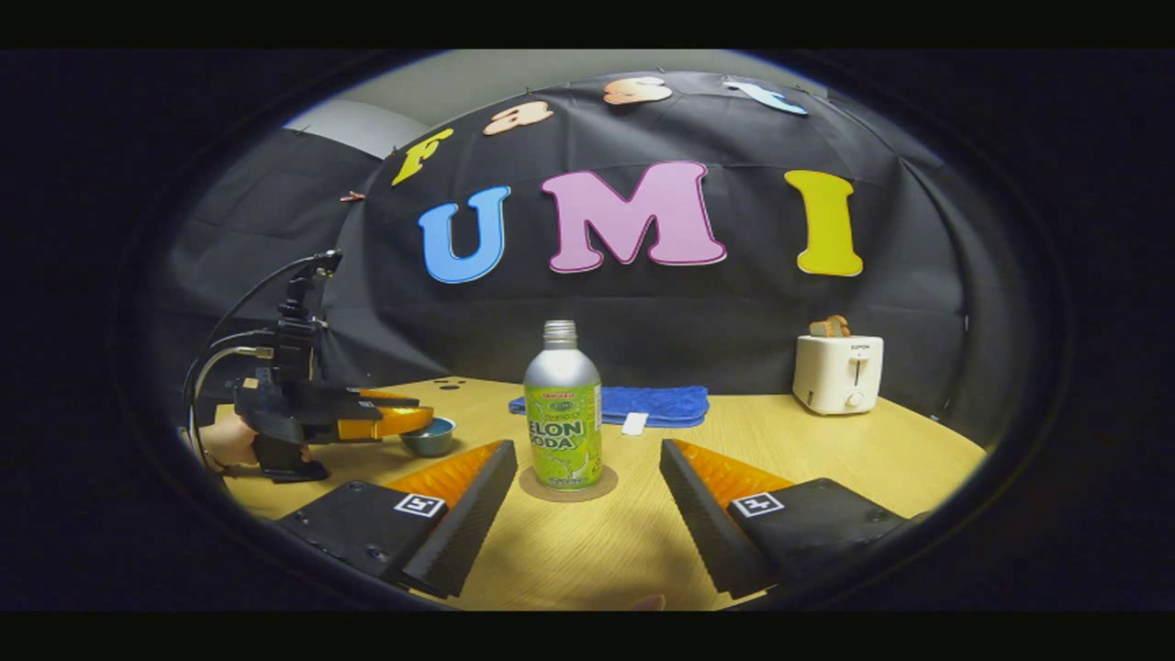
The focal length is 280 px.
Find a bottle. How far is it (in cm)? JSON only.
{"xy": [561, 382], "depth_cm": 21.5}
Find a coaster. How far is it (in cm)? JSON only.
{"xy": [528, 480], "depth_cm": 25.2}
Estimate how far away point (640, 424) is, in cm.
39.3
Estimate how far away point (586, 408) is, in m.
0.22
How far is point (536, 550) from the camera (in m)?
0.15
